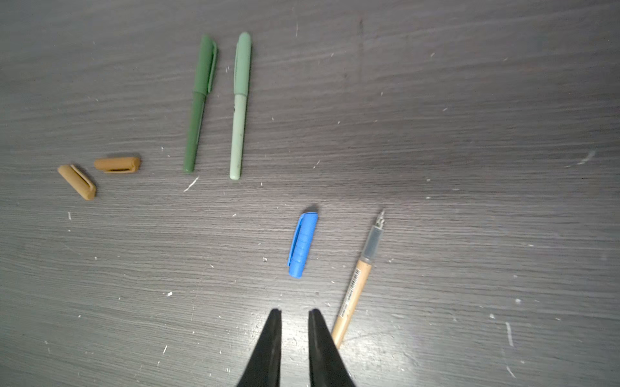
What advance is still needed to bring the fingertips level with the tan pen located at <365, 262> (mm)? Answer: 80 millimeters.
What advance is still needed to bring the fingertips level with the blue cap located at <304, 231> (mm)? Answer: 102 millimeters.
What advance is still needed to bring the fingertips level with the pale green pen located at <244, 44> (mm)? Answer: 199 millimeters.
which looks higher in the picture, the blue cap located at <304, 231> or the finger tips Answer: The blue cap located at <304, 231>.
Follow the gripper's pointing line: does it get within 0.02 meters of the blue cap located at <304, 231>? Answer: No.
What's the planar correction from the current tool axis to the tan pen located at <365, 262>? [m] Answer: Right 0.061 meters / down 0.044 meters.
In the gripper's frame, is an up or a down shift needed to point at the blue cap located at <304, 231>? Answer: Down.
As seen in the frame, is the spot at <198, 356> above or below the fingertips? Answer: Below.
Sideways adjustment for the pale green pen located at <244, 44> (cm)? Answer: Left 4.9 centimeters.
